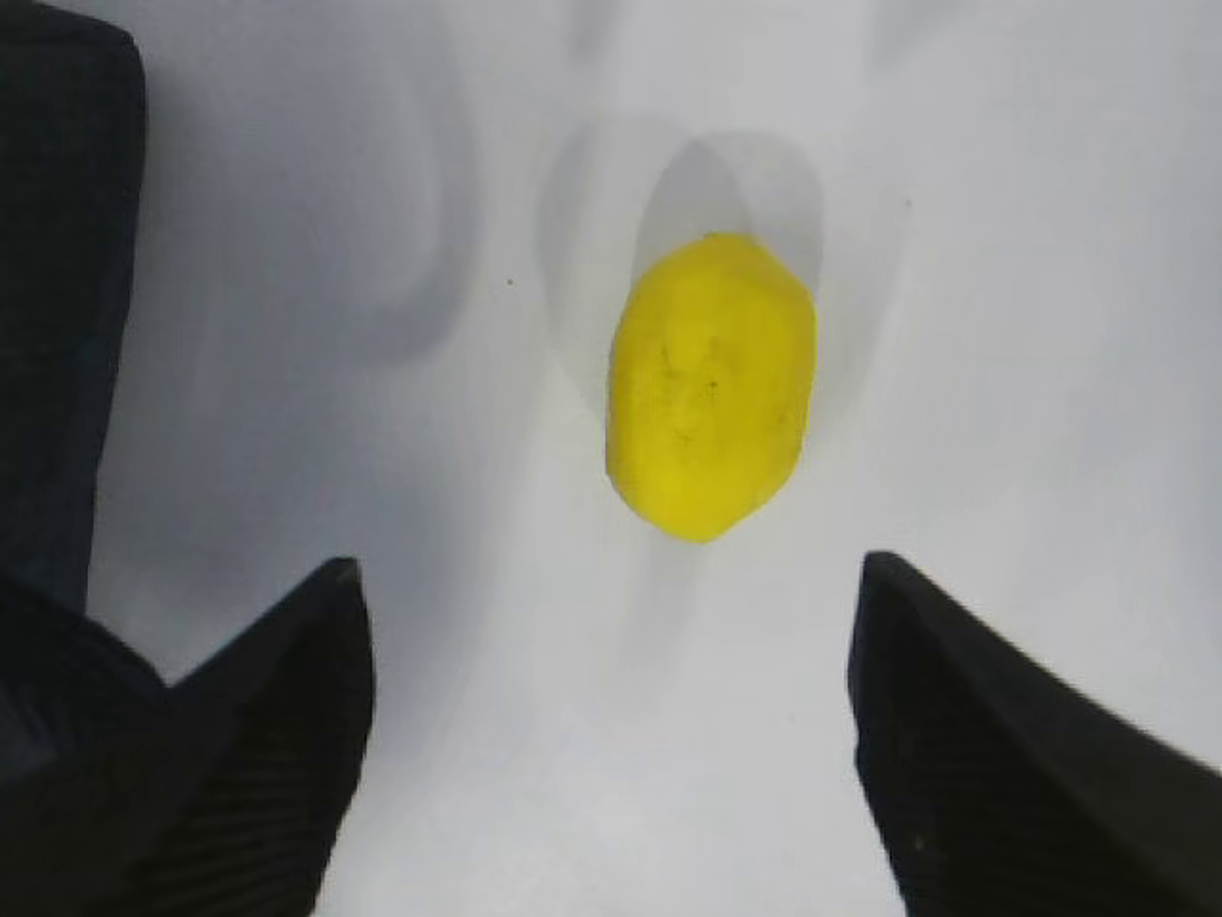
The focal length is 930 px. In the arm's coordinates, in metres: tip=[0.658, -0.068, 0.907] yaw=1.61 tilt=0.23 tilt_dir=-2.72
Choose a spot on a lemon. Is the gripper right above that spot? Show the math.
Lemon: pixel (713, 383)
Where the gripper would land: (631, 461)
Gap right in the image ≈ 0.018 m
Gap up in the image ≈ 0.017 m
Image right, in the arm's axes = (cos(yaw), sin(yaw)) = (cos(1.61), sin(1.61)) = (-0.039, 0.999)
Image up, in the arm's axes = (-sin(yaw), cos(yaw)) = (-0.999, -0.039)
Move = gap right · image right + gap up · image up = 0.018 · (-0.039, 0.999) + 0.017 · (-0.999, -0.039) = (-0.018, 0.017) m
Goal = tip + move = (0.658, -0.068) + (-0.018, 0.017) = (0.640, -0.051) m
Distance to move = √((-0.018)² + 0.017²) = 0.025 m
Lined up (within 0.02 m)? 0.025 ≥ 0.02, so no
